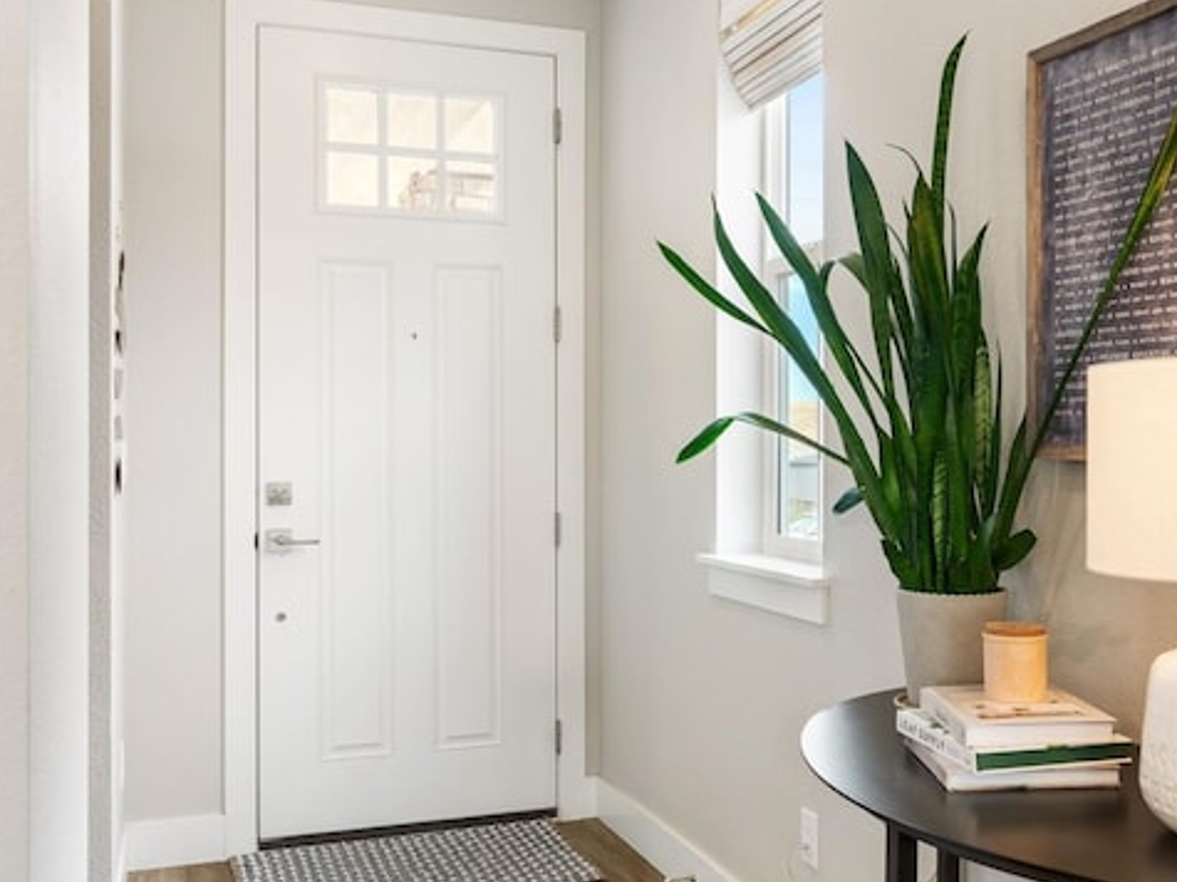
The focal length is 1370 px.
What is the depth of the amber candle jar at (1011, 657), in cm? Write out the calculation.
Opposite edges: (1014, 621), (1014, 704)
True size ≈ 9.9 cm
Size in the image = 704 − 621 = 83 px
Depth = focal length × true size / size in the image = 1370 × 9.9 / 83 = 163.4 cm
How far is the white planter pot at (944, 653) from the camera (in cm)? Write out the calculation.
Opposite edges: (918, 591), (918, 703)
True size ≈ 15.2 cm
Size in the image = 703 − 591 = 112 px
Depth = focal length × true size / size in the image = 1370 × 15.2 / 112 = 185.9 cm
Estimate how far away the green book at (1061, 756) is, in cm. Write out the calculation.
Opposite edges: (966, 757), (1135, 750)
True size ≈ 18.8 cm
Size in the image = √((1135 − 966)² + (757 − 750)²) = 169 px
Depth = focal length × true size / size in the image = 1370 × 18.8 / 169 = 152.4 cm
